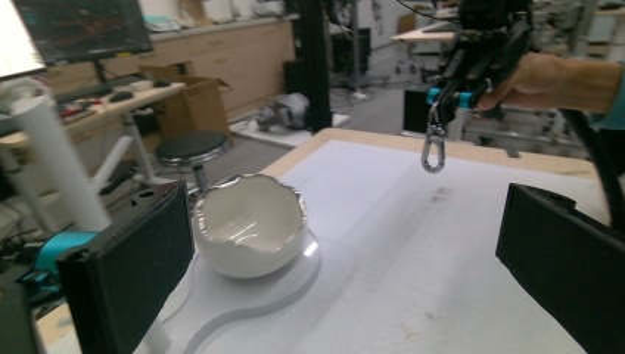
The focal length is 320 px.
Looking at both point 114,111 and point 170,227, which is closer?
point 170,227

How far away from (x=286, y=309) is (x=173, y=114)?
2.135 metres

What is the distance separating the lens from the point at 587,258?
0.063m

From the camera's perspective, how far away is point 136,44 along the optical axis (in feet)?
5.457

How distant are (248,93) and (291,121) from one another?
34.02 inches

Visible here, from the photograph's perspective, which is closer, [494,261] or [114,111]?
[494,261]

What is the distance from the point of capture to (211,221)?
15.04 inches

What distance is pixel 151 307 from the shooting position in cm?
6.8

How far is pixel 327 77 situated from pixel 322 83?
4.7 cm

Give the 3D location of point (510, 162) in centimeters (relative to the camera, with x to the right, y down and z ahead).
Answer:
(38.8, -2.8, 62.3)

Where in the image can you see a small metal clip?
[432,146]

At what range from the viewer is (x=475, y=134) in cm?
209.6

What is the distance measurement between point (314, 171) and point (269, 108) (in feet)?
7.009

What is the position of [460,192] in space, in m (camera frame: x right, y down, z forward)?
(0.246, 0.026, 0.530)

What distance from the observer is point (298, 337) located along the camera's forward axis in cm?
32.8

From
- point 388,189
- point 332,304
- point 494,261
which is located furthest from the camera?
point 388,189

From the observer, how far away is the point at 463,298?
349 mm

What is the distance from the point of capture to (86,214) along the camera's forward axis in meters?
0.233
